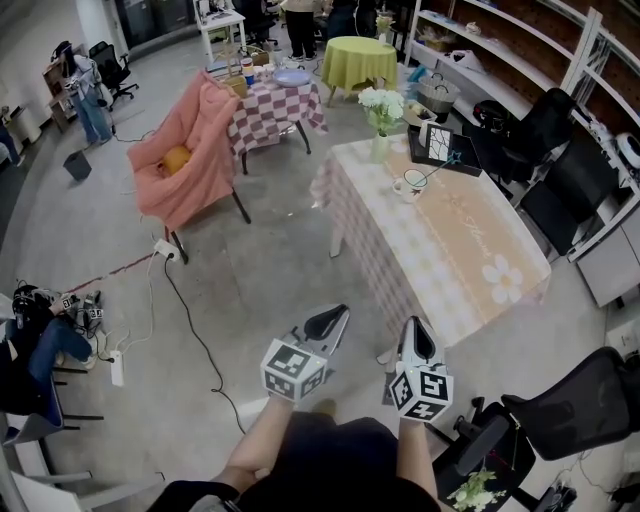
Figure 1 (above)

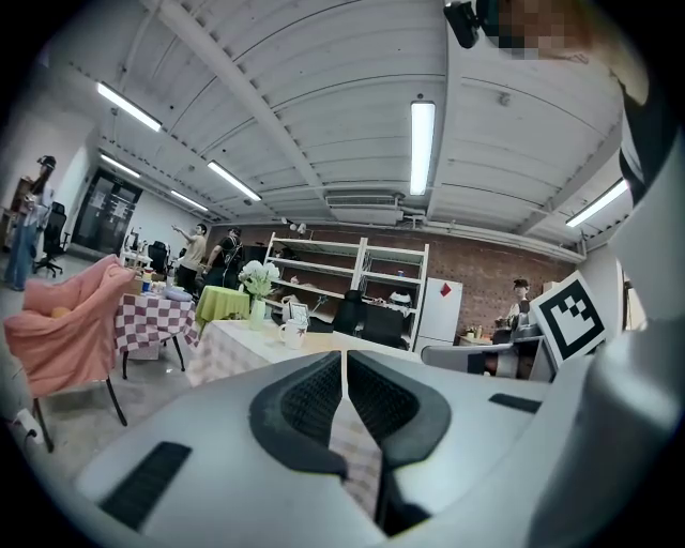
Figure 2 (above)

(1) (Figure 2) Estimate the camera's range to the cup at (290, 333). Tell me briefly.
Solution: Looks like 0.52 m.
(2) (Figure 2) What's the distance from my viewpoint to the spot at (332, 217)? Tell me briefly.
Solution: Somewhere near 3.53 m.
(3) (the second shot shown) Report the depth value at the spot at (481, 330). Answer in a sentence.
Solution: The depth is 2.10 m.
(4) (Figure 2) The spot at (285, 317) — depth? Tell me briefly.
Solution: 0.83 m from the camera.
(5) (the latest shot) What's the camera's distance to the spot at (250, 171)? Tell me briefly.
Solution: About 2.58 m.
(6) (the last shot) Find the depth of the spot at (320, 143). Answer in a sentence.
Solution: The spot at (320, 143) sits about 1.84 m away.
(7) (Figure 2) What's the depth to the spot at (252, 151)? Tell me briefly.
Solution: Roughly 2.06 m.
